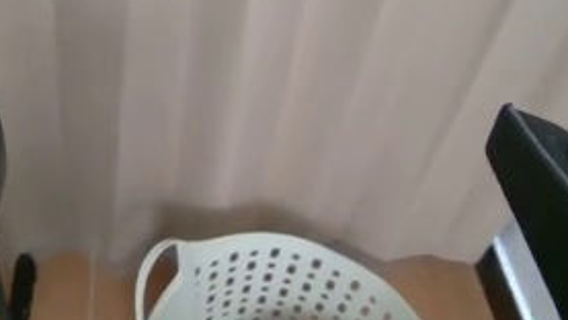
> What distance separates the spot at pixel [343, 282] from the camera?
120.1 centimeters
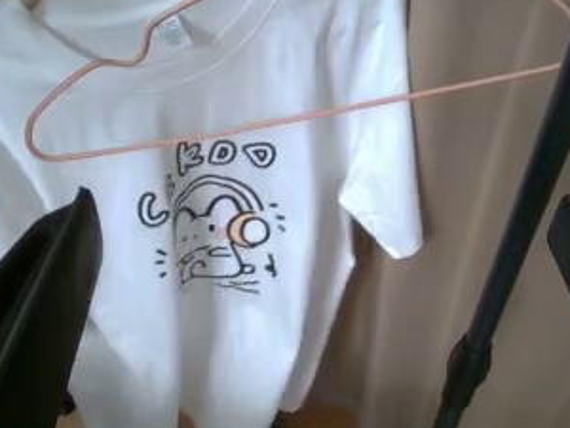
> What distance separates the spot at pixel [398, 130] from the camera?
66.3 centimeters
